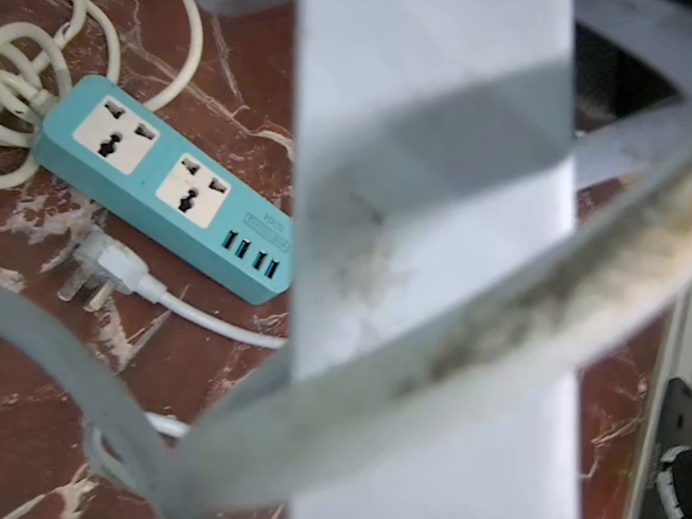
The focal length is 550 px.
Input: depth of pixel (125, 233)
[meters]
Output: around 0.366 m
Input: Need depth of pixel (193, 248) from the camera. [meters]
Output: around 0.348 m
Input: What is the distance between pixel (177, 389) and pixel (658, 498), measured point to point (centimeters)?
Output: around 40.1 cm
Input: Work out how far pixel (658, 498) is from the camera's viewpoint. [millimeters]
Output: around 459 mm
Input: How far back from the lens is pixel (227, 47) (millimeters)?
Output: around 449 mm
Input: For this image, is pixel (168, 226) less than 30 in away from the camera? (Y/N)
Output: Y
